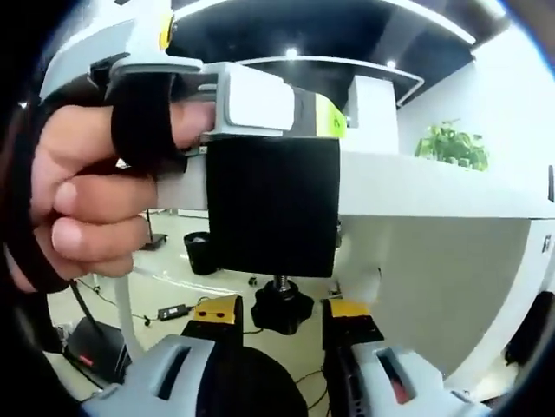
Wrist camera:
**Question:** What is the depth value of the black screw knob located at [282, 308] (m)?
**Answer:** 0.090 m

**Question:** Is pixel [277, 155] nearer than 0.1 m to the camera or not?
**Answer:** Yes

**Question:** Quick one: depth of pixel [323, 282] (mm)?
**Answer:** 1198 mm

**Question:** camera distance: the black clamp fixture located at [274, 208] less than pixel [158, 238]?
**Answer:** Yes

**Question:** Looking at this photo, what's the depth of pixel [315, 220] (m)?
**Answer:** 0.064 m

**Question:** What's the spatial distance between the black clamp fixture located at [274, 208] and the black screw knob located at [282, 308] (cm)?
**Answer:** 6.1 cm

